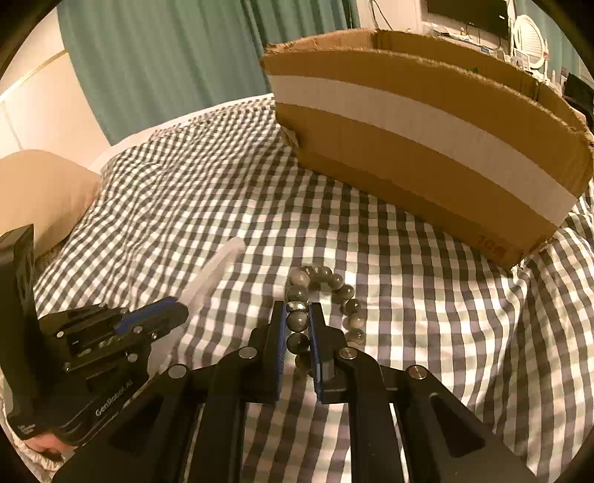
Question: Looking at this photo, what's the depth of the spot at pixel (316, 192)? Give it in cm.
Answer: Estimated at 24.0 cm.

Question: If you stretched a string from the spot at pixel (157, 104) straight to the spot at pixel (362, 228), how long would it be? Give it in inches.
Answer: About 48.8 in, straight-line.

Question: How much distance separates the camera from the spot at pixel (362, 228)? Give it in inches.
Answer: That's 8.0 in.

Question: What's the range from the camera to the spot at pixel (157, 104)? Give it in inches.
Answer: Maybe 33.0 in.

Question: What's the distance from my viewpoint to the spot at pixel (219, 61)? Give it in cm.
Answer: About 114.7 cm from the camera.

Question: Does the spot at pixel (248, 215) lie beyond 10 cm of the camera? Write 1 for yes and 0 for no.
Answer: 1

